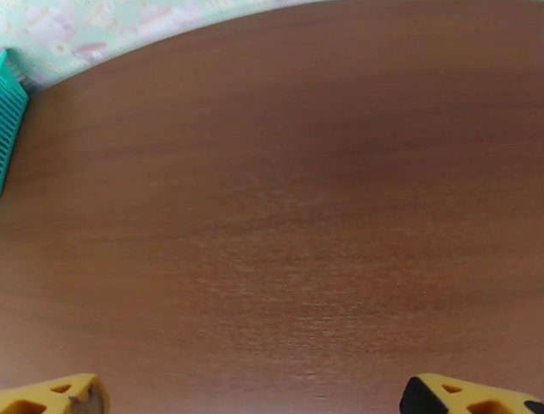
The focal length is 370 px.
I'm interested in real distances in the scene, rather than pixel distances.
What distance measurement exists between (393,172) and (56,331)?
0.39 meters

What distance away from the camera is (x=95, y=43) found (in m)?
0.47

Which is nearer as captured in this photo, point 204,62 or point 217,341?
point 217,341

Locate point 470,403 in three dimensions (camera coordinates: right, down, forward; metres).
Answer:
(0.050, 0.049, 0.070)

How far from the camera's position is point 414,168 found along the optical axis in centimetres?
28.6

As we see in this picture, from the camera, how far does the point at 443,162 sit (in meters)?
0.28

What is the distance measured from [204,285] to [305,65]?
23.5cm

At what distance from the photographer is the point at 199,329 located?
0.976ft

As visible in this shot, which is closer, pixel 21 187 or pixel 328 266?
pixel 328 266

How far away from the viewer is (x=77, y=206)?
0.38 meters

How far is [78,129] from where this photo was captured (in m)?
0.43

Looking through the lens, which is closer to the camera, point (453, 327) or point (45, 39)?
point (453, 327)

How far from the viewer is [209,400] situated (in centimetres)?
27.5

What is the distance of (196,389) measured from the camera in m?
0.28

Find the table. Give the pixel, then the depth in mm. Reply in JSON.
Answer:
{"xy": [318, 181], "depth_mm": 307}

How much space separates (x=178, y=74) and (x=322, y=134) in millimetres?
194

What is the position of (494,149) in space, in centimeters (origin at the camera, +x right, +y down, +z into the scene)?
(19.5, -5.1, 26.9)

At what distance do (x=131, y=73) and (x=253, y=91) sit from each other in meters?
0.19
